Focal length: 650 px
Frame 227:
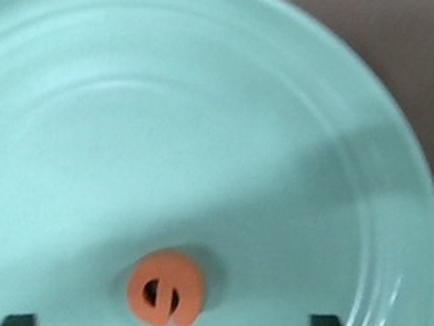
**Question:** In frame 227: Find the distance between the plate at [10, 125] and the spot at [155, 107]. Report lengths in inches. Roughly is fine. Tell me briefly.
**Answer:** Approximately 2 in.

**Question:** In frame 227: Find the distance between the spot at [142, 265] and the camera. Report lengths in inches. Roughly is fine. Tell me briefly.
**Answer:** Maybe 8 in.

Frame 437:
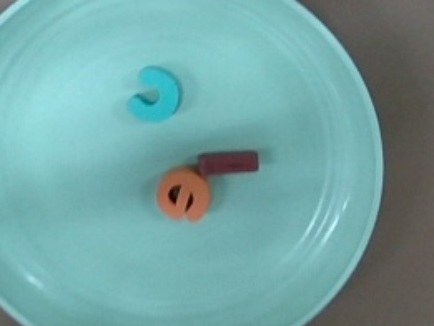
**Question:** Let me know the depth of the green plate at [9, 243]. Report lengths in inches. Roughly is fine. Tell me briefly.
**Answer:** The camera is 12 in from the green plate at [9, 243].

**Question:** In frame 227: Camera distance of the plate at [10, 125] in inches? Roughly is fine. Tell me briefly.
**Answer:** Estimated at 8 in.

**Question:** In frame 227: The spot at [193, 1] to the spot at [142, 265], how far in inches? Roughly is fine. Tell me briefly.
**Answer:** Just about 3 in.

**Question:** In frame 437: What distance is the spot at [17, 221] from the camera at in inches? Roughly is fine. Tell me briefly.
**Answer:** About 12 in from the camera.

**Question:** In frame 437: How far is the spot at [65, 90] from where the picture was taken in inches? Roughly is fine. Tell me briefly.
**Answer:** It's about 11 in away.

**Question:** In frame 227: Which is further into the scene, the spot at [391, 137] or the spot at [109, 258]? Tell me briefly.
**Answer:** That would be the spot at [109, 258].

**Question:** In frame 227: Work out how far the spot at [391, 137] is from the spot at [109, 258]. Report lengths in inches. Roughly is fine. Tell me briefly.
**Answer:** Looks like 4 in.

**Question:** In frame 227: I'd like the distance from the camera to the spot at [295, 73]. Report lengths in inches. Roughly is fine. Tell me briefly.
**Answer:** The spot at [295, 73] sits about 8 in away.

